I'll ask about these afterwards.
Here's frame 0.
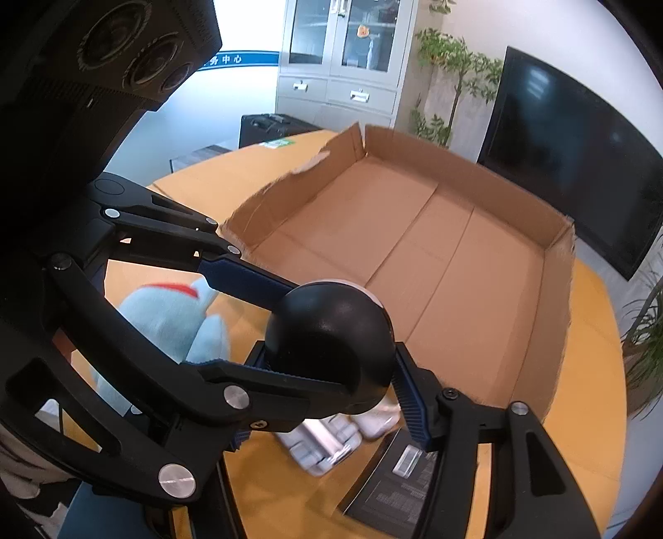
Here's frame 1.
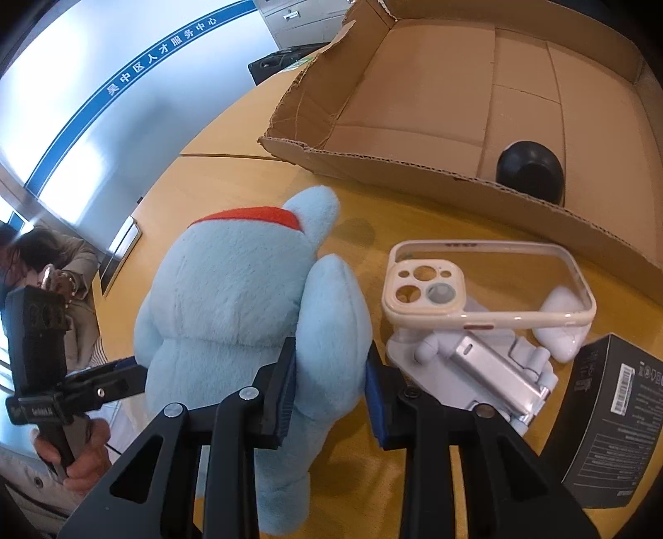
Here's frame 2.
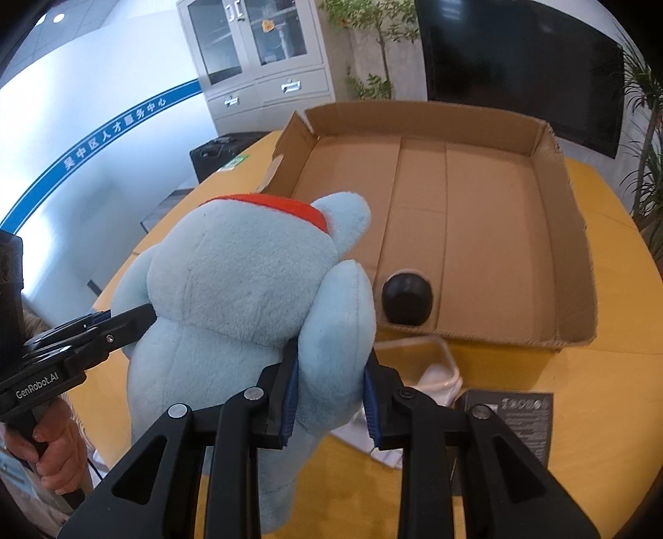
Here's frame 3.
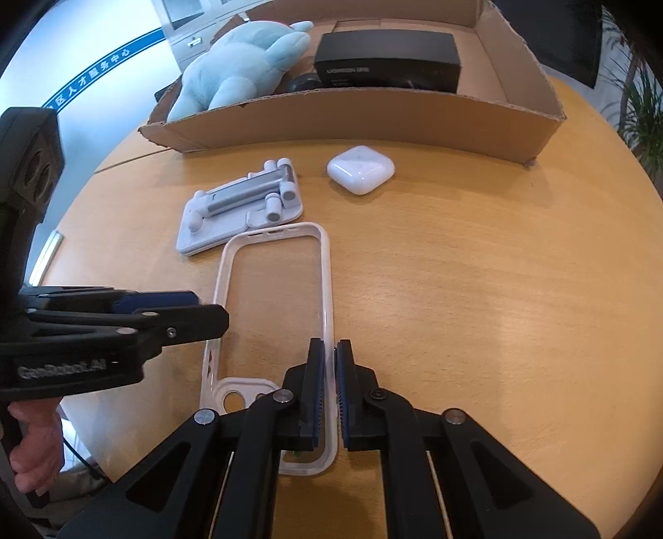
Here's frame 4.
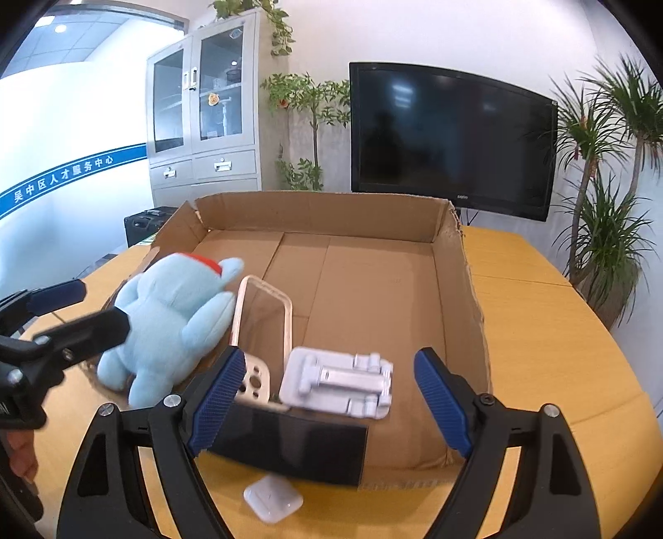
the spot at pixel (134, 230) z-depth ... 1027 mm
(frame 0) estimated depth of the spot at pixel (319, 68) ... 996 mm
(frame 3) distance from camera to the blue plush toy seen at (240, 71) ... 179 mm
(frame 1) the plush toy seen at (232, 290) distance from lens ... 106 mm
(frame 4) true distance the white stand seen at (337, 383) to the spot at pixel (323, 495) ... 111 mm
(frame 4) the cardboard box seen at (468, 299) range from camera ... 224 mm
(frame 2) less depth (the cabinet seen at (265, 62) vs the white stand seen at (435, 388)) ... The white stand
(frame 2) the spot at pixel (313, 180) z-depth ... 367 mm
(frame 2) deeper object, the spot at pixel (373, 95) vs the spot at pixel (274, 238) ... The spot at pixel (373, 95)
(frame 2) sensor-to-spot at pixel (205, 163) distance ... 1135 mm
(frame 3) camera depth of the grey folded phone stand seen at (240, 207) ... 175 mm
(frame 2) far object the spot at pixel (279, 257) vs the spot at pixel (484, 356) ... The spot at pixel (484, 356)
